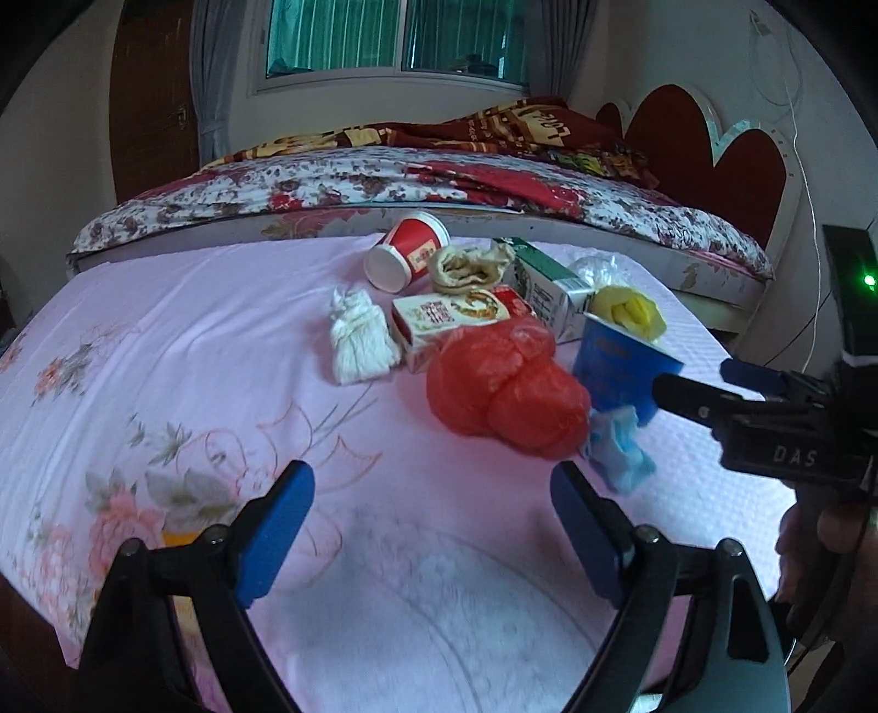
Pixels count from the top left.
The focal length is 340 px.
Measured against the yellow wad at (x=631, y=310), the white cloth wad at (x=360, y=343) falls to the left in the image.
Taking the light blue wad at (x=623, y=450) as reference, the white cloth wad at (x=360, y=343) appears on the left side in the photo.
In image terms, the vertical direction the yellow wad at (x=631, y=310) must move to reach the light blue wad at (x=623, y=450) is down.
